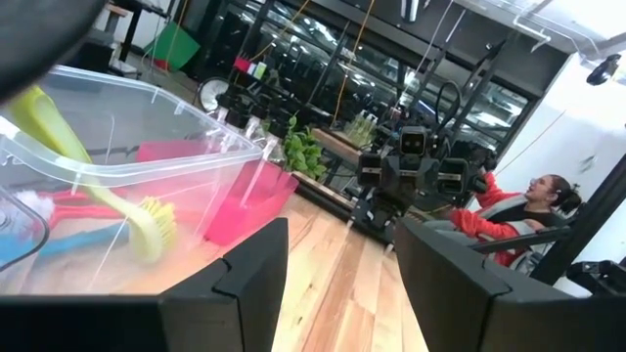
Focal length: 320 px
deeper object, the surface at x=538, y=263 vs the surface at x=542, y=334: The surface at x=538, y=263.
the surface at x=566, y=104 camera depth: 146.0 in.
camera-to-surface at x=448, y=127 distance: 24.9 in.
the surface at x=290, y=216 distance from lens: 25.2 in.
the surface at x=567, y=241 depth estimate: 25.5 in.
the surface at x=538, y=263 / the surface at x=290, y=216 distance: 21.3 in.
